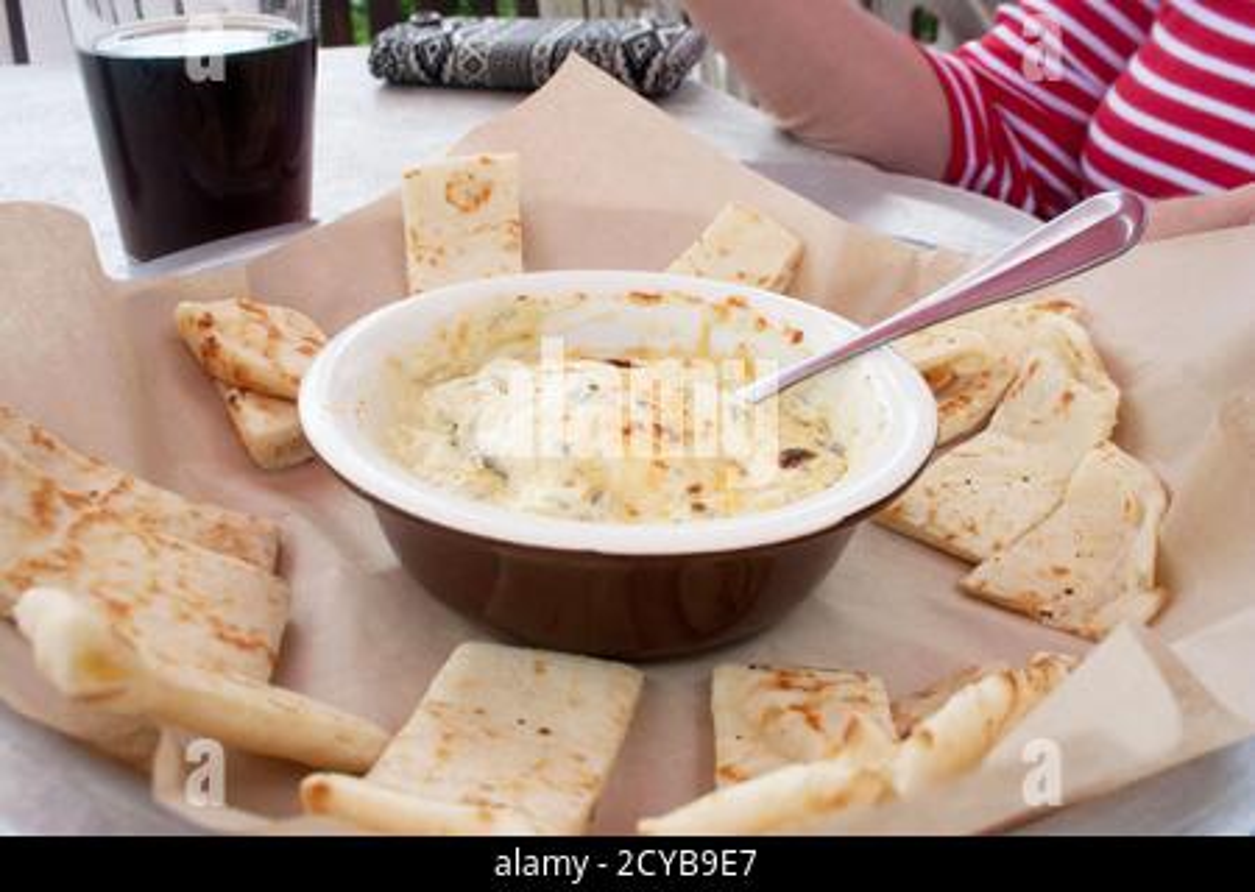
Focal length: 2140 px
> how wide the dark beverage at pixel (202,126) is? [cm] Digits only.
8.2
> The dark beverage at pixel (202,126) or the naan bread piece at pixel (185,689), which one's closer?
naan bread piece
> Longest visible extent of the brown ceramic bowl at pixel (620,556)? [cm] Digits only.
13.8
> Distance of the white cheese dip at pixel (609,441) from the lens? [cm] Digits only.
51.6
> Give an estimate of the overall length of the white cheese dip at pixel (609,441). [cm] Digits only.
11.2
